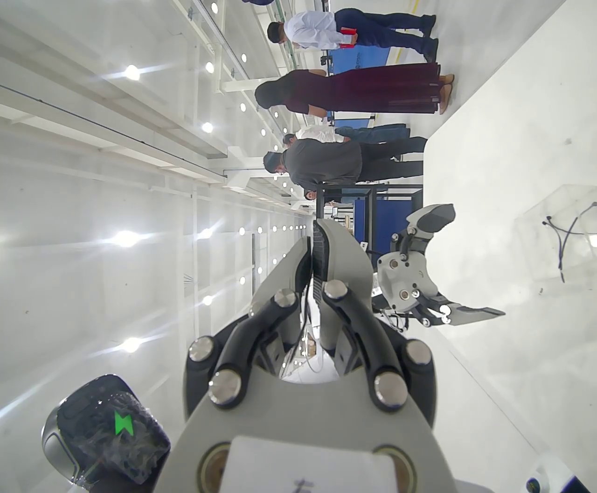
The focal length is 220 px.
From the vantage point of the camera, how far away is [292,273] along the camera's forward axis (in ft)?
0.333

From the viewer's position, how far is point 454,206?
0.569 metres

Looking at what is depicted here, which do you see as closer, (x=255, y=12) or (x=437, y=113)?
(x=437, y=113)

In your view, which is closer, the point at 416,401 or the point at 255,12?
the point at 416,401

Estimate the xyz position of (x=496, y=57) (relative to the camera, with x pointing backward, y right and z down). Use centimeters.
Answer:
(-123.3, 112.2, -107.7)

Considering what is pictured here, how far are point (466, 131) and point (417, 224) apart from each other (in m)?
0.407

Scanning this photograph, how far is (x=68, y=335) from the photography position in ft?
7.034

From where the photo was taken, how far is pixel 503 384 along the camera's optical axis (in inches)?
14.74

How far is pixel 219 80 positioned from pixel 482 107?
4761 mm

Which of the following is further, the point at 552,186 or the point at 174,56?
the point at 174,56

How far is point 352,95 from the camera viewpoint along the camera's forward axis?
71.02 inches

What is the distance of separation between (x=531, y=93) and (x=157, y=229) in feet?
12.297

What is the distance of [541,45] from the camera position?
284mm

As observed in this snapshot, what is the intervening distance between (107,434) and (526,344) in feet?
2.419

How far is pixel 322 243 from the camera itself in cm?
10.9

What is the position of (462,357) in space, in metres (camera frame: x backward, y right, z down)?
(-0.513, 0.363, 0.277)

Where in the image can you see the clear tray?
(536, 220)

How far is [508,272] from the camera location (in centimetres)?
38.1
